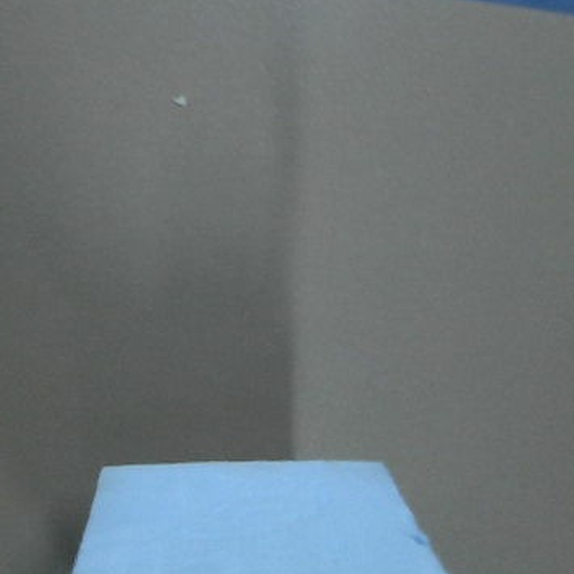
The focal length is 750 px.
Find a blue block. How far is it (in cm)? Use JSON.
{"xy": [214, 537], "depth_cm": 13.5}
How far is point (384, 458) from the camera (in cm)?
21.1
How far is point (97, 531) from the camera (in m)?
0.136
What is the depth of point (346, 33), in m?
0.213
